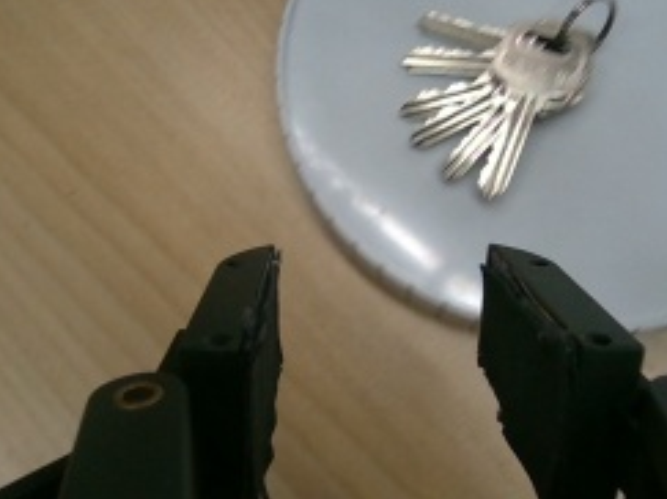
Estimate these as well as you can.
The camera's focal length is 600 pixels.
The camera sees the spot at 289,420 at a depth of 6.8 inches.
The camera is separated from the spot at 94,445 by 2.4 inches.
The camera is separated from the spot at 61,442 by 7.0 inches.
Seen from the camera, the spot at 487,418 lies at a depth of 6.5 inches.
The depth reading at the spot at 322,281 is 7.1 inches.
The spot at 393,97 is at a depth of 7.2 inches.
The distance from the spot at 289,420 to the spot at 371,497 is 1.2 inches.
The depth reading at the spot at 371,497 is 6.5 inches.
